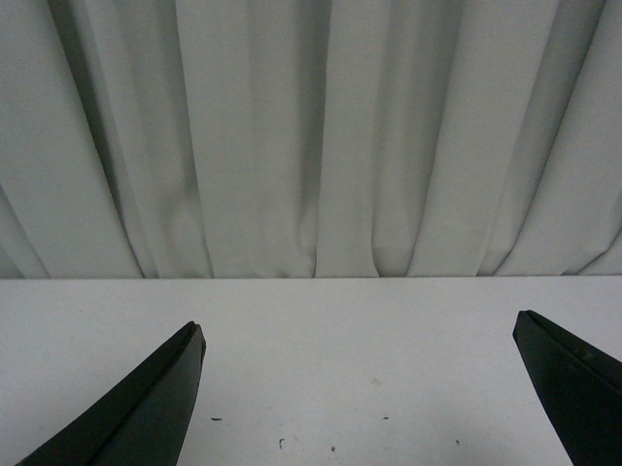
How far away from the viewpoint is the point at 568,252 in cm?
49.8

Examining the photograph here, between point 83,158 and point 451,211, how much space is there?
41.7cm

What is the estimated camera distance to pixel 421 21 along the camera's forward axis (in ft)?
1.145

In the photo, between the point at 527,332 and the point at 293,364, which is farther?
the point at 293,364

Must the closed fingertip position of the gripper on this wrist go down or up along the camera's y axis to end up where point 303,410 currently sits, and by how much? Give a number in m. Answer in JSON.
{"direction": "down", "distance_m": 0.140}

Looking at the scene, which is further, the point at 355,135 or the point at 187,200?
the point at 187,200

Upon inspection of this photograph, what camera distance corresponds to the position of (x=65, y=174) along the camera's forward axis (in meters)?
0.429

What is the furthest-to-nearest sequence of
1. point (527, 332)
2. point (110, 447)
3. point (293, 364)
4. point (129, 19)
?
point (293, 364)
point (129, 19)
point (527, 332)
point (110, 447)

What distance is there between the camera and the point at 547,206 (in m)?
0.451

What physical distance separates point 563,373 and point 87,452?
92 millimetres

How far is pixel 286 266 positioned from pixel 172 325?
6.30 inches

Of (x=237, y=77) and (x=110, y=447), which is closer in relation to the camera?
(x=110, y=447)

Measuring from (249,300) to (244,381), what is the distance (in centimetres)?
12.3

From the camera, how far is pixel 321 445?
1.094ft

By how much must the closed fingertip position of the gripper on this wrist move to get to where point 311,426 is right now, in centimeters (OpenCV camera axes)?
(-0.8, 14.9, 24.8)

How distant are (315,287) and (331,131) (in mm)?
215

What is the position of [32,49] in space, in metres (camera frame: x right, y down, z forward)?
(-0.259, -0.175, 0.356)

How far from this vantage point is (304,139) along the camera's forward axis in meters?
0.419

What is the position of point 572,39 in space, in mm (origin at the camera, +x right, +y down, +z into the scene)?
(243, -185, 357)

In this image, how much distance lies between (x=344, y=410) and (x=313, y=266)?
0.672 feet

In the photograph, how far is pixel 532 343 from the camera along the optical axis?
93mm

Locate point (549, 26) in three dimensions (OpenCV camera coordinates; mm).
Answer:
(206, -183, 332)

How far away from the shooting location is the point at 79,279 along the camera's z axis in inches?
20.81

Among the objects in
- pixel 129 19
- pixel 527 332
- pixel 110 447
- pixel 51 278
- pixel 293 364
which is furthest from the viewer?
pixel 51 278

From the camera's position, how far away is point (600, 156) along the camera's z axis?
16.06 inches

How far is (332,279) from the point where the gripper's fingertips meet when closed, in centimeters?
43.4

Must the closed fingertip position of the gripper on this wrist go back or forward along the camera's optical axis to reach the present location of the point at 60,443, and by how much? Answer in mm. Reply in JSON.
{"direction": "back", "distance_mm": 38}
